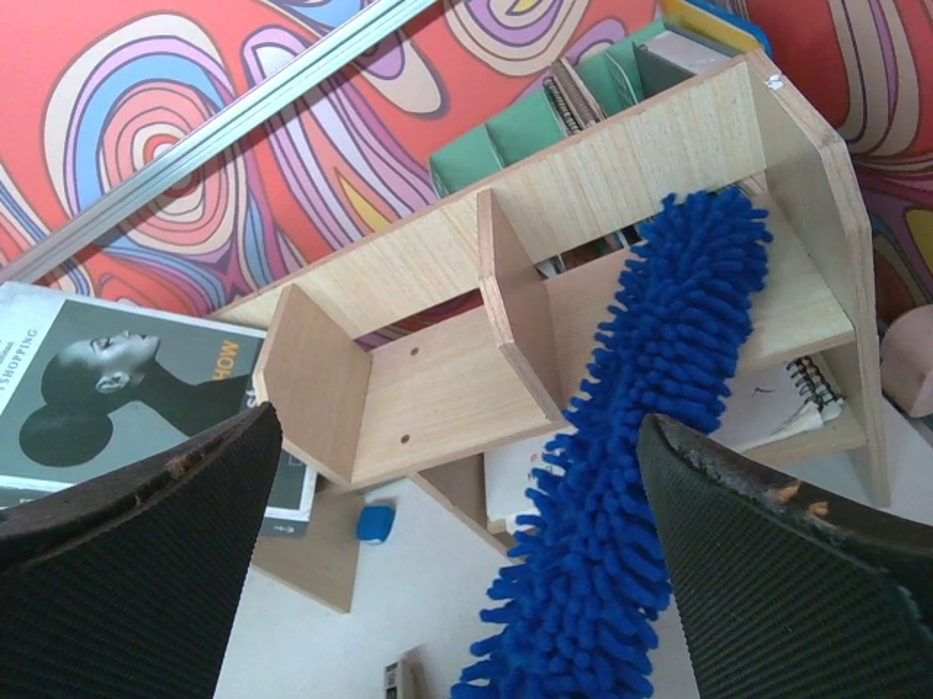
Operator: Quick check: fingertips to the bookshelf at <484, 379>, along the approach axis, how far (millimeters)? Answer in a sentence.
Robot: The approach-axis offset between the TCP and the bookshelf at <484, 379> is 199 millimetres.
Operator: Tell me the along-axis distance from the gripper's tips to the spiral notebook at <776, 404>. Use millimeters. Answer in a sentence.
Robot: The axial distance from the jaws to the spiral notebook at <776, 404> is 174 millimetres.
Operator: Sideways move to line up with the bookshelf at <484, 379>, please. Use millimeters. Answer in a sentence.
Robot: Lining my fingers up with the bookshelf at <484, 379> takes a sideways move of 15 millimetres to the right.
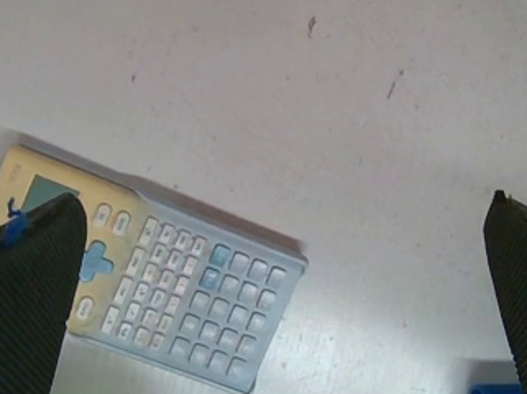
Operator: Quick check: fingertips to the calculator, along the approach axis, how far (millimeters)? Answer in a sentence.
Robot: The approach-axis offset between the TCP and the calculator is 66 millimetres.
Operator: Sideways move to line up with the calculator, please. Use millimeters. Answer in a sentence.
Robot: Lining my fingers up with the calculator takes a sideways move of 53 millimetres to the left.
